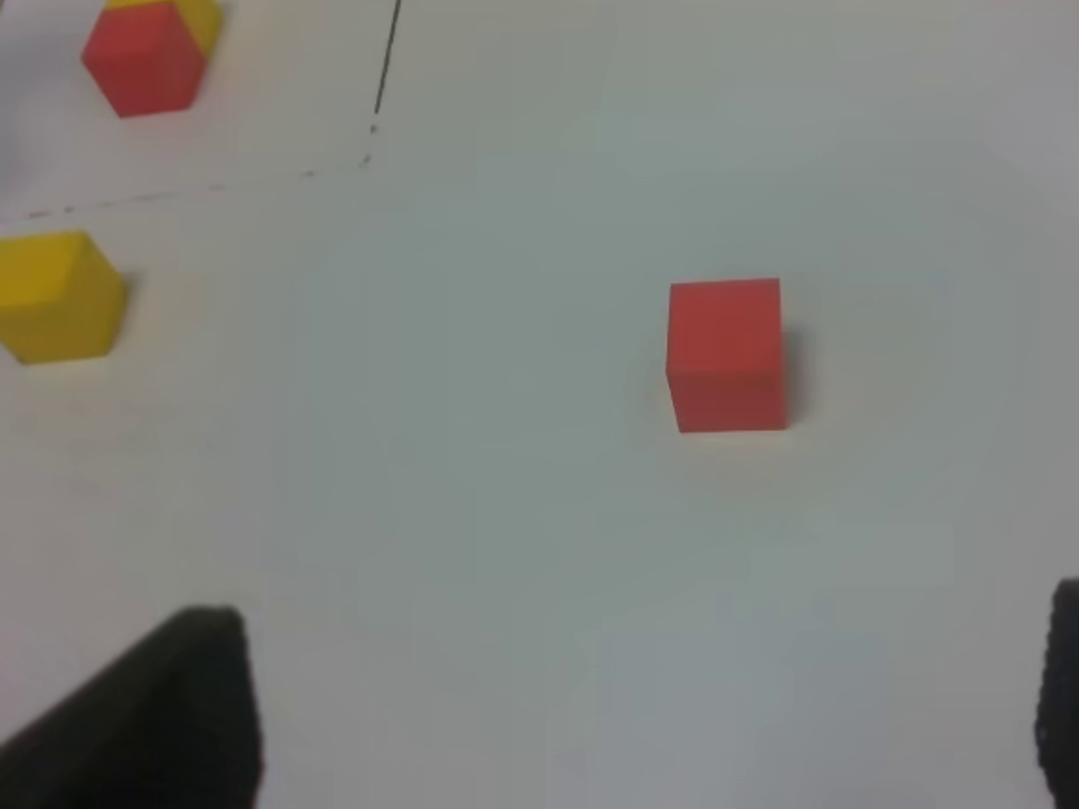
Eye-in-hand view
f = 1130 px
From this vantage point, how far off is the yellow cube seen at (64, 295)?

18.7in

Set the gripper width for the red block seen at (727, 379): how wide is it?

1.6in

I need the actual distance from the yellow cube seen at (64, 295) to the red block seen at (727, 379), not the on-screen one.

11.1in

